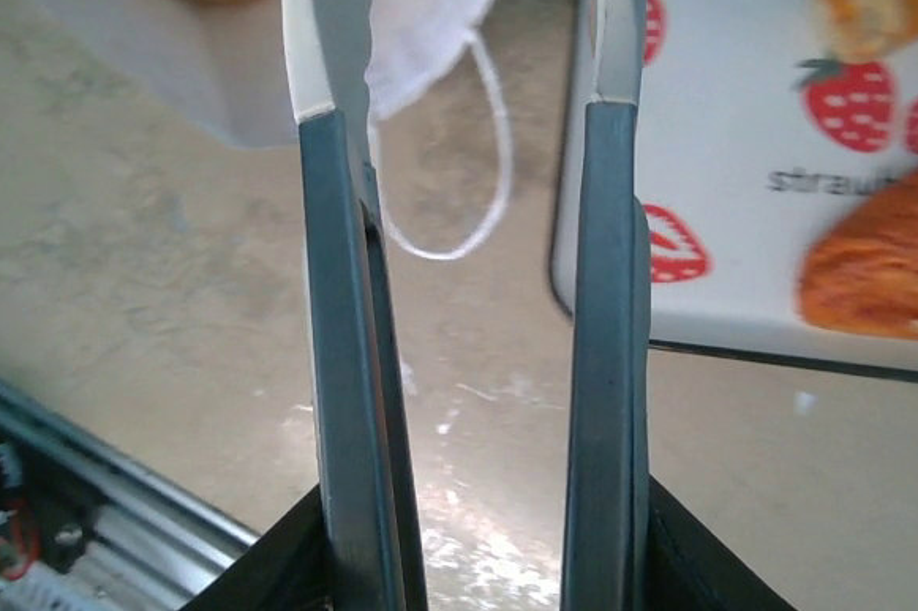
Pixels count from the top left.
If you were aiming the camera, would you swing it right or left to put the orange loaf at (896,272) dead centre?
Right
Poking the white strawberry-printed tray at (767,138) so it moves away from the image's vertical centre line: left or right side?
Left
